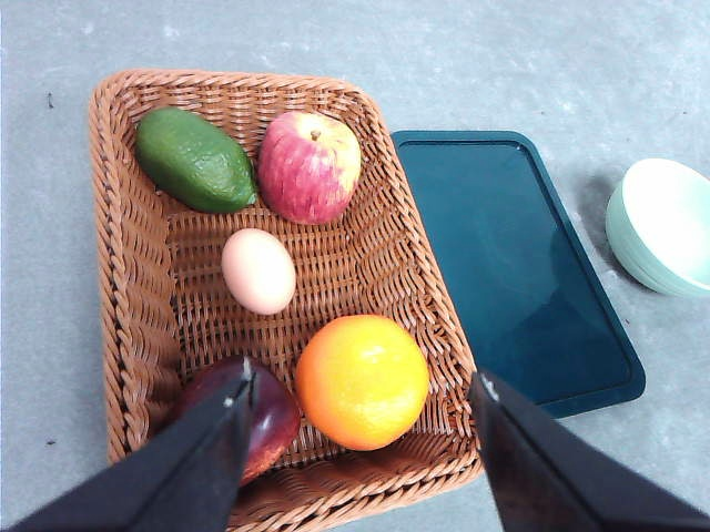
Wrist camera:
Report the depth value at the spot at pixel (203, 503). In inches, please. about 3.6 inches
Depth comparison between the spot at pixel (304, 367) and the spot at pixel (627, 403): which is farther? the spot at pixel (627, 403)
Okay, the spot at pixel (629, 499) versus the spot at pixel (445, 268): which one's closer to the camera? the spot at pixel (629, 499)
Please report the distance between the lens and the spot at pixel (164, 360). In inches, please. about 11.5 inches
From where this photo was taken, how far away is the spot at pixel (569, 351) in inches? about 15.9 inches
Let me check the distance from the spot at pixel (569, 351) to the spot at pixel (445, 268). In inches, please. about 4.7 inches
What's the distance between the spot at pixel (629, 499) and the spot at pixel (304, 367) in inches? about 8.9 inches
